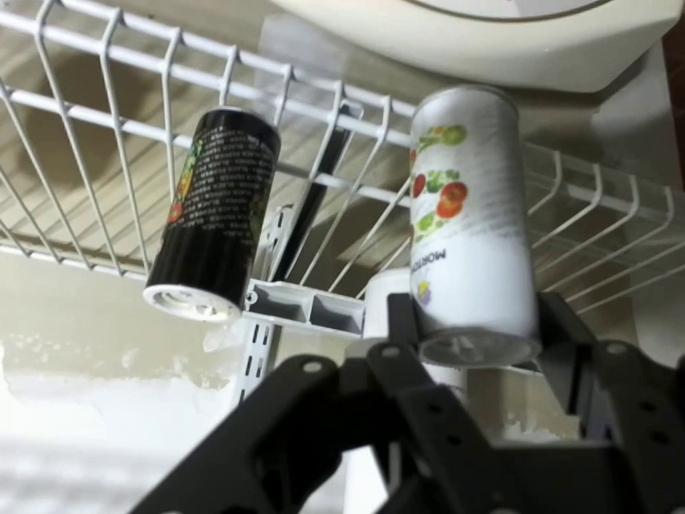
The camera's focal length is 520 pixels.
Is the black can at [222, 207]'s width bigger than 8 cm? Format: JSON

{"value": false}

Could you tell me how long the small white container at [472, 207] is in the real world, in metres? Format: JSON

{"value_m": 0.097}

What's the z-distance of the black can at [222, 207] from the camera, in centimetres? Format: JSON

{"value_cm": 22.4}

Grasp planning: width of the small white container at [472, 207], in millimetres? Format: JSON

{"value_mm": 36}

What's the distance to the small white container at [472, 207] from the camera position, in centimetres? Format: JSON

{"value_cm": 16.3}

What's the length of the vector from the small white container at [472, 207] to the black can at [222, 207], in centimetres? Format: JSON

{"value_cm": 11.4}

